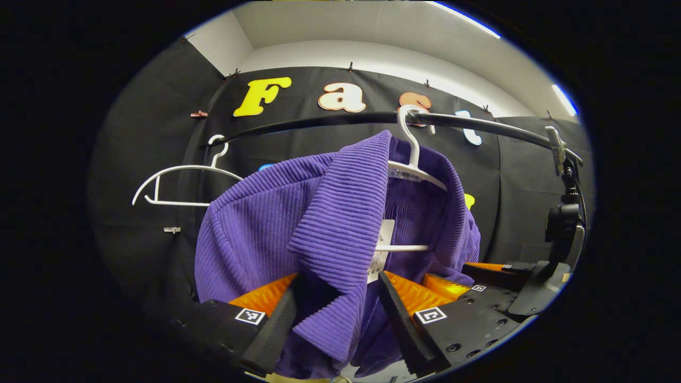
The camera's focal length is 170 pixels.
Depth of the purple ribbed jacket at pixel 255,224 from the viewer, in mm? The camera sees the purple ribbed jacket at pixel 255,224 at a depth of 122 mm.
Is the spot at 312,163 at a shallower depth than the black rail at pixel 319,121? Yes
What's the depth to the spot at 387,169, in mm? The estimated depth of the spot at 387,169 from the camera is 126 mm.
